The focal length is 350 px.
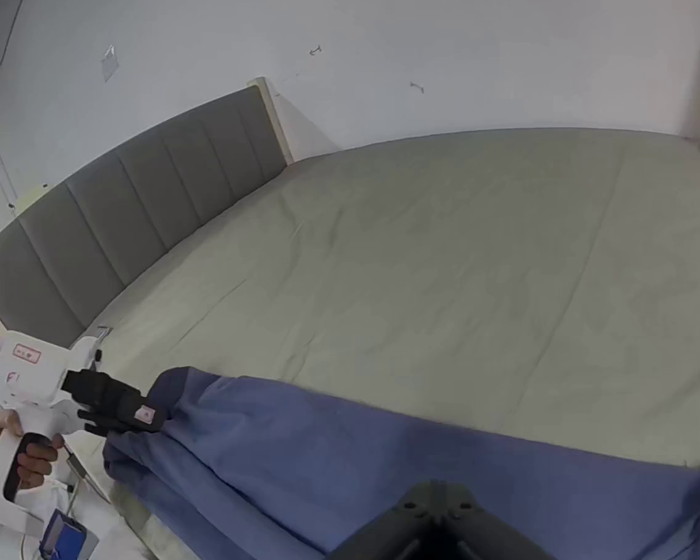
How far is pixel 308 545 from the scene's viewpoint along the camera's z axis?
0.188 meters

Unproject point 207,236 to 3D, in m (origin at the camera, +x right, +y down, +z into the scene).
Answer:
(-0.383, -0.124, 0.914)

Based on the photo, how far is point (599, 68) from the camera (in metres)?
0.716

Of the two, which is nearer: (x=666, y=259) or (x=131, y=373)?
(x=666, y=259)

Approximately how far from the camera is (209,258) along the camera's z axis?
2.442ft

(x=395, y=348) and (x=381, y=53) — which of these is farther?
(x=381, y=53)

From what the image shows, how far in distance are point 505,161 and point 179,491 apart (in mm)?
770

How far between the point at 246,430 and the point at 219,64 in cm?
157.8

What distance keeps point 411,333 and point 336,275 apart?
173mm

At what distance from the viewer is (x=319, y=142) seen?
1352 millimetres

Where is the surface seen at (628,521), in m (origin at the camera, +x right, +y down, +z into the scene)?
(0.150, 0.133, 0.119)

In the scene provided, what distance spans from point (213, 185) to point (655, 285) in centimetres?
119.7

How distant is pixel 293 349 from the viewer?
1.239ft

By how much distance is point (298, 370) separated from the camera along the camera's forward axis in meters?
0.347

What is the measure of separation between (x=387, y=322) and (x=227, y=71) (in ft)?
4.892

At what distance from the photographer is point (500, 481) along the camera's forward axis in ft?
0.573

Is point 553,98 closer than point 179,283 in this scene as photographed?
No

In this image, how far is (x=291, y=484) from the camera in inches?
8.94

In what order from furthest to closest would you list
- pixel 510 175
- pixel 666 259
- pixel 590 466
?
1. pixel 510 175
2. pixel 666 259
3. pixel 590 466

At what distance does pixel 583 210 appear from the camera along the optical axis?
42.4 centimetres

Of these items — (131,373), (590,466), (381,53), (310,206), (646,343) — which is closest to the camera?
(590,466)

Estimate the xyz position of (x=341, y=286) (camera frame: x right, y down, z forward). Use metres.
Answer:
(-0.011, 0.008, 0.448)

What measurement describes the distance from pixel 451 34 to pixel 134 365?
1136mm
